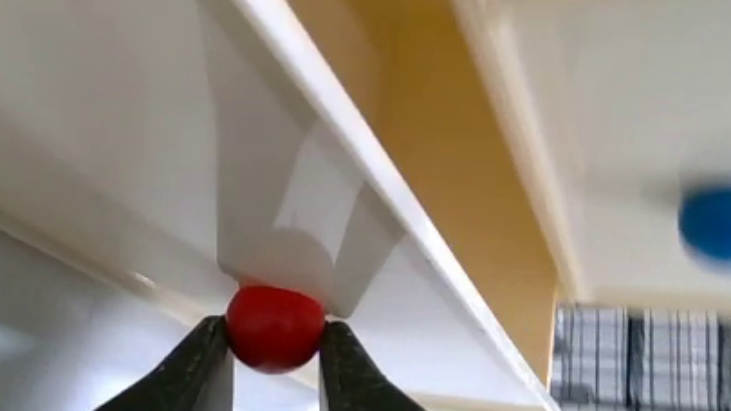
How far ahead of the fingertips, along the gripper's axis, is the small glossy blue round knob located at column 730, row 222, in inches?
Approximately 0.5 in.
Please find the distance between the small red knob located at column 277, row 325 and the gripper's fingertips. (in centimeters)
roughly 1.8 cm
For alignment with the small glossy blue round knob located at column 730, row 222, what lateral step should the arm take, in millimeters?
From here, 94 mm right.
